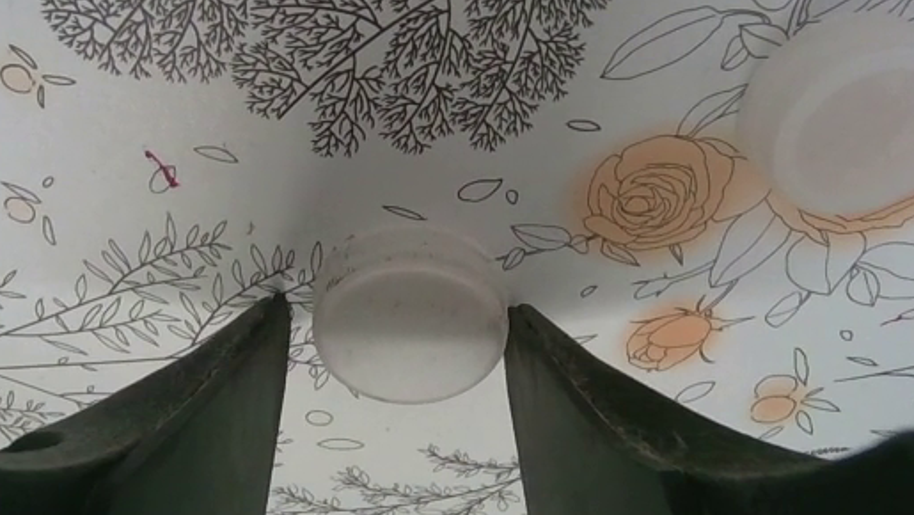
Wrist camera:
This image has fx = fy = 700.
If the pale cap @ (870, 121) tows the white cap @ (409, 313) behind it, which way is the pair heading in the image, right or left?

right

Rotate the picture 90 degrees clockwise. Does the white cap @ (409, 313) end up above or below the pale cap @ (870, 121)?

above

